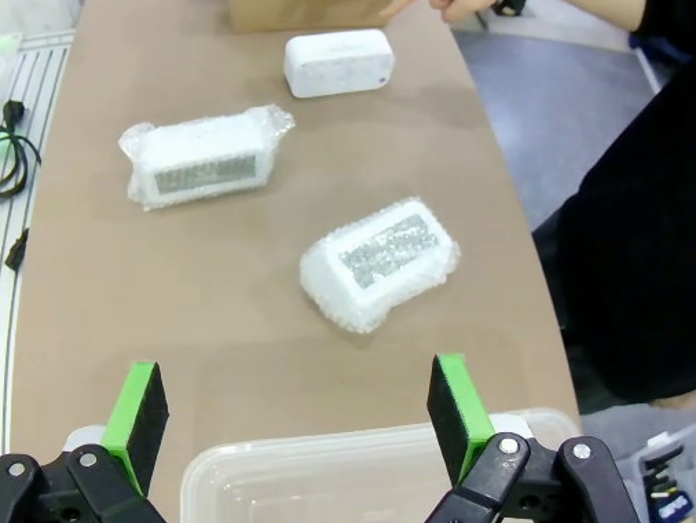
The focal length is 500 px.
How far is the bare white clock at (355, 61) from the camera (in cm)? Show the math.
Real size ≈ 14.3 cm
Edges: (283, 69), (394, 57)
Size in pixels = √((394 - 283)² + (69 - 57)²) = 112 px
Depth = focal length × real size / size in pixels = 500 × 14.3 / 112 = 63.8 cm
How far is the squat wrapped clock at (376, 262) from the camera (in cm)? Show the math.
Real size ≈ 8.8 cm
Edges: (351, 224), (403, 301)
Size in pixels = √((403 - 351)² + (301 - 224)²) = 93 px
Depth = focal length × real size / size in pixels = 500 × 8.8 / 93 = 47.3 cm
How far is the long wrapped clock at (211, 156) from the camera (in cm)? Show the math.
Real size ≈ 15.2 cm
Edges: (133, 168), (279, 147)
Size in pixels = √((279 - 133)² + (168 - 147)²) = 148 px
Depth = focal length × real size / size in pixels = 500 × 15.2 / 148 = 51.4 cm
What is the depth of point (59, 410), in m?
0.438
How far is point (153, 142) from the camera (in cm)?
50.2
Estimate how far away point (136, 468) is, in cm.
10.4
